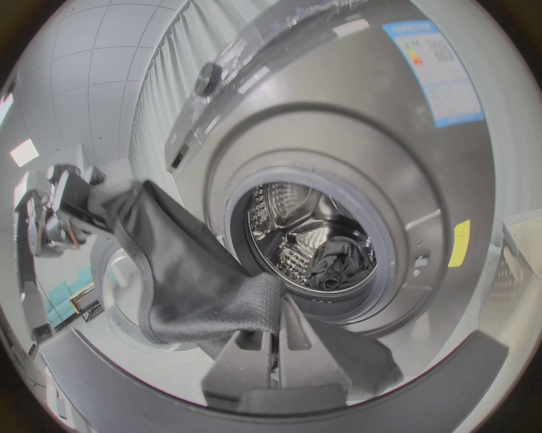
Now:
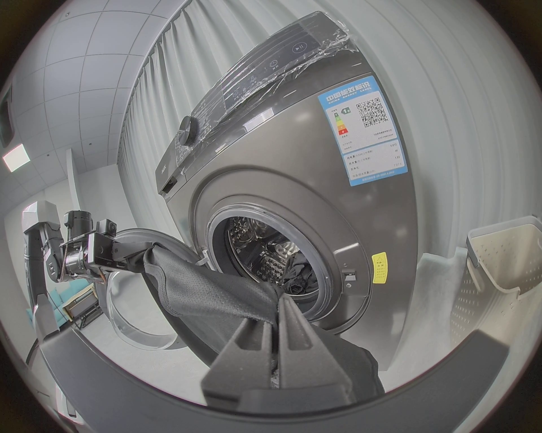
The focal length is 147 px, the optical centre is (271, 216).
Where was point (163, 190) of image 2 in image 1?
[173, 166]
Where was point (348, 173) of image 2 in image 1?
[432, 109]
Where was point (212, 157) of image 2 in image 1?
[238, 102]
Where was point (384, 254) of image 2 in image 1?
[468, 223]
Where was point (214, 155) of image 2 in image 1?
[241, 99]
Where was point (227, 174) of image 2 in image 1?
[256, 124]
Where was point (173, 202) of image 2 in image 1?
[183, 179]
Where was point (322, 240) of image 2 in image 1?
[393, 208]
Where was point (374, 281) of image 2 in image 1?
[450, 263]
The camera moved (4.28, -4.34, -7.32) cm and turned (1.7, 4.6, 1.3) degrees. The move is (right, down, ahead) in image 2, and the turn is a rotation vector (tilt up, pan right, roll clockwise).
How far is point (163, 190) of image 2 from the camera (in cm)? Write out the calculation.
Match in image 1: (173, 166)
Lens distortion: too large to triangulate
Depth: about 39.9 cm
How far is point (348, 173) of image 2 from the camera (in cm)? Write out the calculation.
Match in image 1: (432, 109)
Lens distortion: too large to triangulate
Depth: about 15.3 cm
